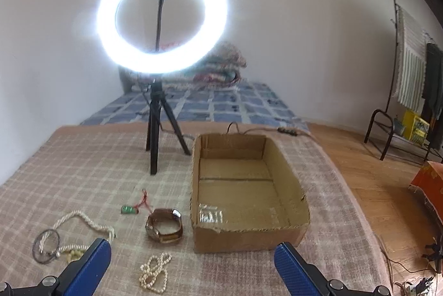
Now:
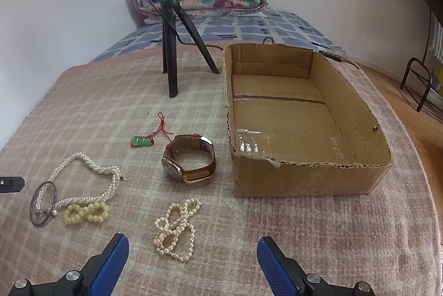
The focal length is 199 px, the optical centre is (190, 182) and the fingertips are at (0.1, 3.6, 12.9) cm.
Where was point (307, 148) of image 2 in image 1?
[249, 217]
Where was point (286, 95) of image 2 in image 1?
[240, 176]
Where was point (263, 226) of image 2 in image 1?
[215, 271]
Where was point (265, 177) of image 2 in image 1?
[213, 240]
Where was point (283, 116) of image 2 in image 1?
[235, 194]
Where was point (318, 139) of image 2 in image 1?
[259, 210]
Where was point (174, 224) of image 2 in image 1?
[153, 269]
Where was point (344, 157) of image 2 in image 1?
[279, 222]
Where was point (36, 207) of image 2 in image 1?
[39, 248]
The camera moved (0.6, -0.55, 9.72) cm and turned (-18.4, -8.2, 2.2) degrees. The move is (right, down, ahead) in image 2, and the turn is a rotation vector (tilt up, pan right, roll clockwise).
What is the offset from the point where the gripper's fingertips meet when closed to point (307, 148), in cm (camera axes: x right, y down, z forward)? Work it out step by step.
Same point in image 1: (249, 217)
Lens distortion: too large to triangulate
Estimated depth ≈ 20.0 cm
Right of the camera ≈ 13.6 cm
Down from the camera ≈ -4.0 cm
Offset = (right, down, depth) - fingertips = (13.6, -4.0, 20.0) - (0.1, 3.6, 12.9) = (13.5, -7.6, 7.1) cm
Between the fingers? no
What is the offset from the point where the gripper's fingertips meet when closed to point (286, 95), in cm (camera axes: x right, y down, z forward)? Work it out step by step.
Same point in image 1: (240, 176)
Lens distortion: too large to triangulate
Estimated depth ≈ 25.9 cm
Right of the camera ≈ 14.9 cm
Down from the camera ≈ -13.4 cm
Offset = (right, down, depth) - fingertips = (14.9, -13.4, 25.9) - (0.1, 3.6, 12.9) = (14.8, -17.0, 13.0) cm
Between the fingers? no
